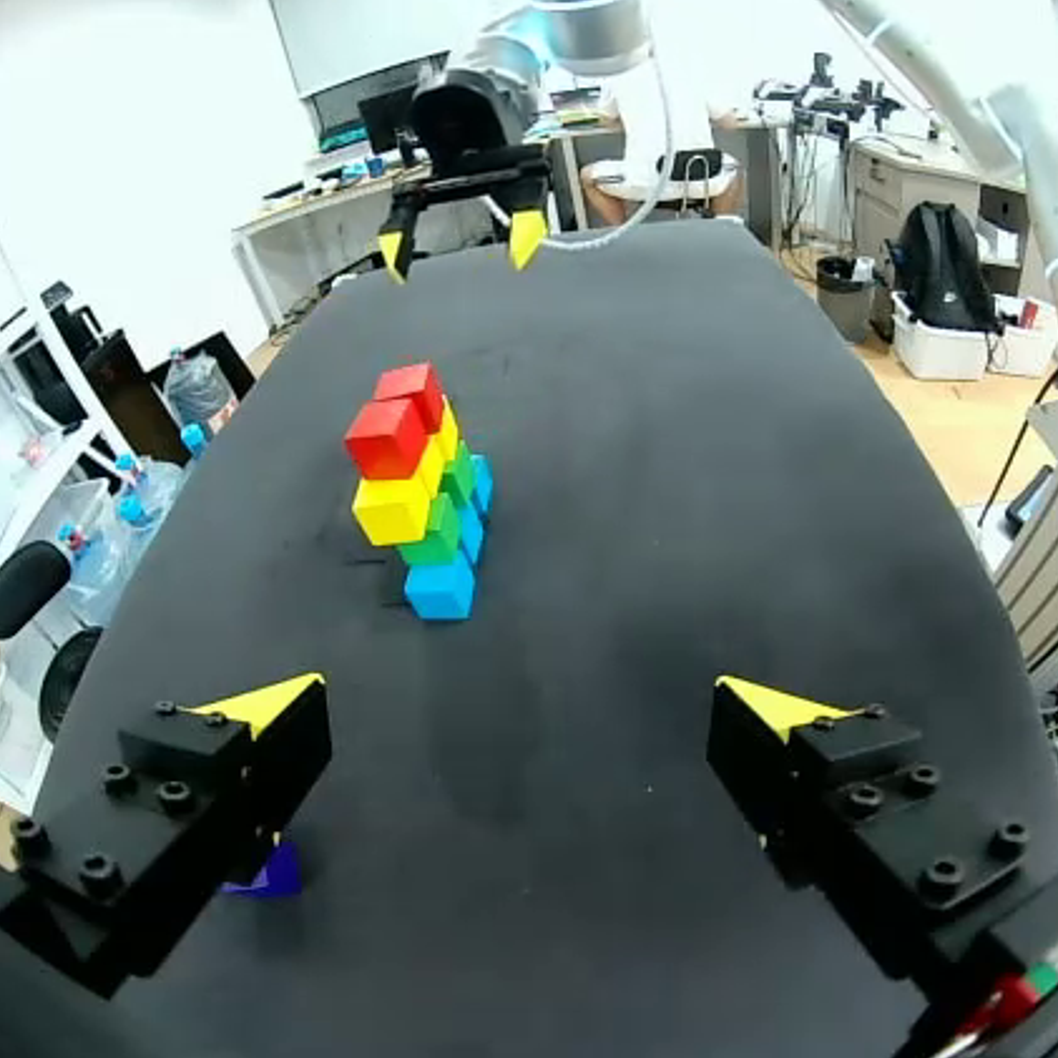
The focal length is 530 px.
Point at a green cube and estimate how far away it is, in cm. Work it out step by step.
Position in the image: (438, 544)
Opposite edges: (418, 565), (455, 511)
Span in pixels = sqrt((455 - 418)**2 + (565 - 511)**2) = 65 px
True span ~ 3.8 cm
Depth = focal length * true span / span in pixels = 530 * 3.8 / 65 = 31.0 cm
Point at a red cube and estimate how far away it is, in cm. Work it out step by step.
Position in the image: (383, 441)
Opposite edges: (387, 400), (387, 478)
Span in pixels = 478 - 400 = 78 px
True span ~ 4.1 cm
Depth = focal length * true span / span in pixels = 530 * 4.1 / 78 = 27.9 cm
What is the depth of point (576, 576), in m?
0.315
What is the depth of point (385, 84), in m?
2.577
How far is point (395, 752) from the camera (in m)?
0.253
